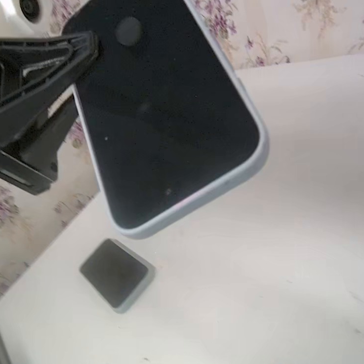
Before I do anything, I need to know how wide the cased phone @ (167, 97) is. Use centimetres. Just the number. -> 7.5
